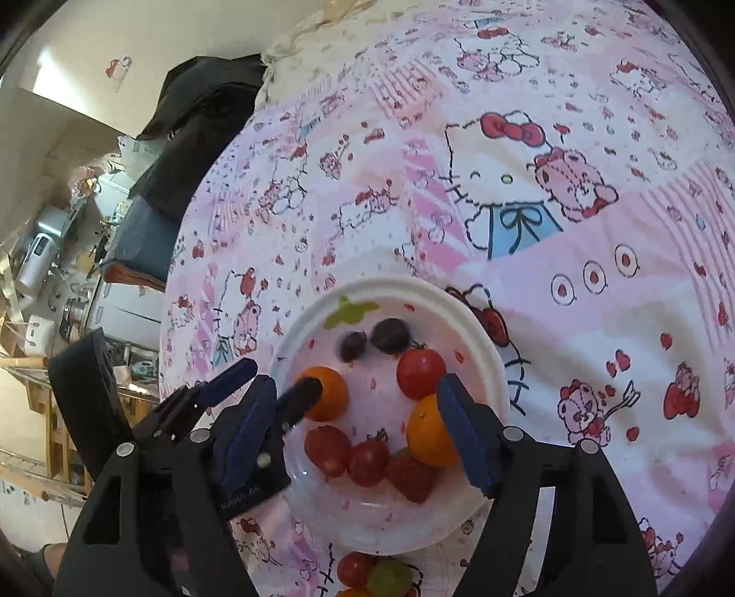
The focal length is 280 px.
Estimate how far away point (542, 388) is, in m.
0.13
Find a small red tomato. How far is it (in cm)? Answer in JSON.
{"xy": [419, 372], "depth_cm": 16.2}
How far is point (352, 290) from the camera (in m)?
0.22
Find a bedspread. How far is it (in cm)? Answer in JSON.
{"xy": [537, 158], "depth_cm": 14.6}
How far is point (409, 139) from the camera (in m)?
0.24
